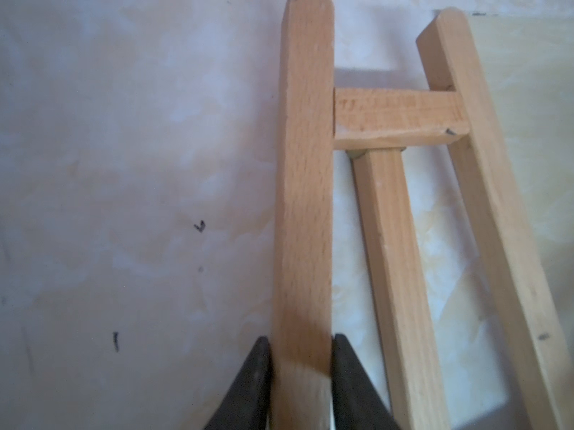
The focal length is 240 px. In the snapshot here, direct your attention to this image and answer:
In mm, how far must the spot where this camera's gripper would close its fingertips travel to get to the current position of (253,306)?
25

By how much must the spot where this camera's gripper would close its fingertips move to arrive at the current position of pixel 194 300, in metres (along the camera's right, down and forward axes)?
(-0.042, -0.018, 0.002)

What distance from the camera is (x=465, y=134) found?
0.327 feet

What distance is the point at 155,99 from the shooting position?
0.105 meters

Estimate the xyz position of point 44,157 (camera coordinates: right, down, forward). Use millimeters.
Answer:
(-89, -20, 95)

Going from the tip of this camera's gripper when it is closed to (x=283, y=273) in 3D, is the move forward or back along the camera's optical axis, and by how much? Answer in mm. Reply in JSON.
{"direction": "back", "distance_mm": 19}

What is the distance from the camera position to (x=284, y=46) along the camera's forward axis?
8.7cm

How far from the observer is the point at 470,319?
121 millimetres

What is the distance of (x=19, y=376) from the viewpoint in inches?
3.33

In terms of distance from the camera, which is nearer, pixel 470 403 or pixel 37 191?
pixel 37 191

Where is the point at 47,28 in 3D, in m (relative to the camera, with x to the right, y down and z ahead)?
(-0.095, -0.069, 0.101)

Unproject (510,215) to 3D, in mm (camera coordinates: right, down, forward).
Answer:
(97, 0, 100)

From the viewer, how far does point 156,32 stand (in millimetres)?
109

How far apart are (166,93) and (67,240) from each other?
6.6 centimetres

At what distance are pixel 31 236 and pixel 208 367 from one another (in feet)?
0.252

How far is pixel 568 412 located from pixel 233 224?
160 millimetres

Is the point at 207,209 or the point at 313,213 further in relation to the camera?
the point at 207,209

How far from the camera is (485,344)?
0.395 ft

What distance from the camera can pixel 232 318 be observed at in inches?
3.92

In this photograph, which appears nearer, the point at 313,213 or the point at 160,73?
the point at 313,213

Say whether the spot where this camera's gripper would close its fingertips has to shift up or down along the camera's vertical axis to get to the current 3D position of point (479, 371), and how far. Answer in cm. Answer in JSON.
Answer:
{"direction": "down", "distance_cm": 2.5}

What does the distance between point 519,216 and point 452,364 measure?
73 mm

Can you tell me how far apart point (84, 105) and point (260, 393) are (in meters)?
0.118

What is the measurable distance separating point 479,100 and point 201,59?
126 millimetres

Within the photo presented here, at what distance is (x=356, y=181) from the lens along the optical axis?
113mm
